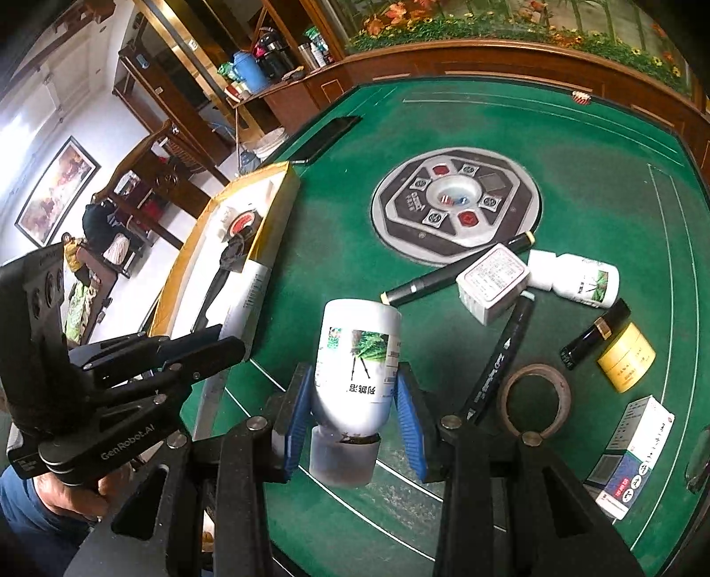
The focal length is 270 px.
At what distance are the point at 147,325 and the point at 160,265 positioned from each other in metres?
2.611

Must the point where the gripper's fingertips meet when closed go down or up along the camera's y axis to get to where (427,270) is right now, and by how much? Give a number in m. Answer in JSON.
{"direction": "up", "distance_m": 0.062}

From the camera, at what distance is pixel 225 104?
1.653m

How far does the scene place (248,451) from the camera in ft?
0.205

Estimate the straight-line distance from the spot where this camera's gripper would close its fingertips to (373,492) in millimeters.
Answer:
109

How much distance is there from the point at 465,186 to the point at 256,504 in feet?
1.019

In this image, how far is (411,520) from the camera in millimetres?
140

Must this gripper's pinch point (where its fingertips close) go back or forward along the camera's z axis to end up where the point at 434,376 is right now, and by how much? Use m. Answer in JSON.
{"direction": "forward", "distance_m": 0.059}

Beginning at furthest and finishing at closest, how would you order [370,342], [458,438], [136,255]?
1. [136,255]
2. [370,342]
3. [458,438]

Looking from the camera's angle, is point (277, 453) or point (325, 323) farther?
point (325, 323)

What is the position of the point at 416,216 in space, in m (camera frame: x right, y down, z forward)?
(0.064, -0.085, 0.267)

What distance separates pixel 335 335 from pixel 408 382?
33 mm

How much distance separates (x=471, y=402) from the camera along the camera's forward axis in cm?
15.7

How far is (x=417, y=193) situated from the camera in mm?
283

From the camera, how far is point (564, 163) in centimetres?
22.4

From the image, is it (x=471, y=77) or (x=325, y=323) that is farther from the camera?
(x=471, y=77)

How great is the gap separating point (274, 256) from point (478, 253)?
228mm

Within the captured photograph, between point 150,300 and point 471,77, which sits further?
point 150,300

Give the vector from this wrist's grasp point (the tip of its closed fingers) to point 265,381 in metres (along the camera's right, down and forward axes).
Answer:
(-0.085, 0.043, 0.113)

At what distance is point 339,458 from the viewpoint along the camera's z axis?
94 mm

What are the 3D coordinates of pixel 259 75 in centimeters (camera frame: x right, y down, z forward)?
(-59.6, -141.1, 121.3)

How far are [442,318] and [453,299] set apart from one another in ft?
0.061

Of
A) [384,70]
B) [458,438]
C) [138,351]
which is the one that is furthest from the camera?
[384,70]

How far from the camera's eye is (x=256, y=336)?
274 millimetres

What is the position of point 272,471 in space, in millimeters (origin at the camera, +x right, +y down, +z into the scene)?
(-23, 48, 63)

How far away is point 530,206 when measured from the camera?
21.8cm

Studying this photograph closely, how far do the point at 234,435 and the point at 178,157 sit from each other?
472.1 cm
